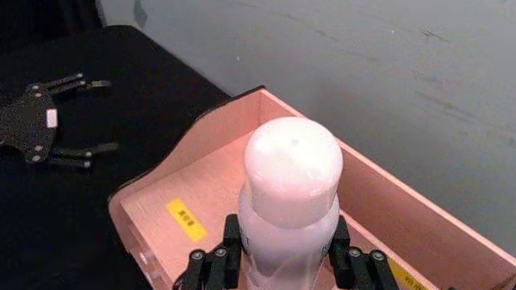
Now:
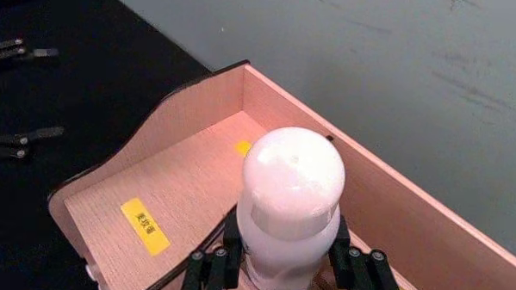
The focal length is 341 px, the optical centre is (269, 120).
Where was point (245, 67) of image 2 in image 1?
[262, 91]
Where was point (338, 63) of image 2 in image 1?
[339, 86]
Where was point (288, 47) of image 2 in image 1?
[296, 73]
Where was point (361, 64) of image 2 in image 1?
[358, 86]
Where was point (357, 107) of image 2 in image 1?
[357, 122]
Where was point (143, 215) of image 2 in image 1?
[184, 212]
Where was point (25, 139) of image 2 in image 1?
[89, 153]
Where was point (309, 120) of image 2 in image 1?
hidden
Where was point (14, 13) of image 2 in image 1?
[53, 48]
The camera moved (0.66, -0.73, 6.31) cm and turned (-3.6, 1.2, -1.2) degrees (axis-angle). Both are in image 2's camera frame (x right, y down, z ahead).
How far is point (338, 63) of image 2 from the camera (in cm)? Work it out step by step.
Match in image 1: (339, 86)
Lens distortion: small
Without the rotation = (339, 86) rotated by (3.6, -1.2, 1.2) degrees = (333, 66)
Parallax in x = 333 - 338 = -5 px, too small to triangulate
Depth by eye ≈ 34.5 cm
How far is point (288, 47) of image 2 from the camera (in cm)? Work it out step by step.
Match in image 1: (296, 73)
Lens distortion: small
Without the rotation = (296, 73) rotated by (3.6, -1.2, 1.2) degrees = (290, 52)
Parallax in y = 52 - 47 = 5 px, too small to triangulate
Depth by eye ≈ 39.0 cm
